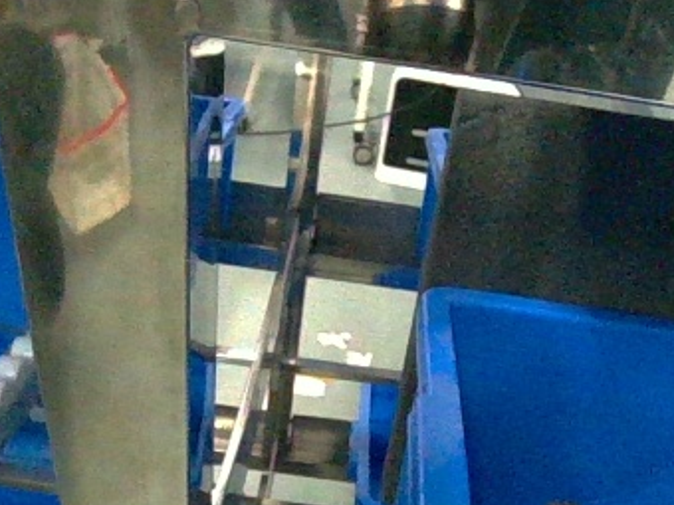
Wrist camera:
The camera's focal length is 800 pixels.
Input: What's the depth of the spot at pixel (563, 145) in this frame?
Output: 17.4 inches.
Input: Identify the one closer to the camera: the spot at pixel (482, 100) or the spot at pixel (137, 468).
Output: The spot at pixel (137, 468).
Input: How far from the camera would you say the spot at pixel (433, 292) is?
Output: 18.5 inches.
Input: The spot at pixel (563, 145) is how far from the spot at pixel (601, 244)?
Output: 2.5 inches.
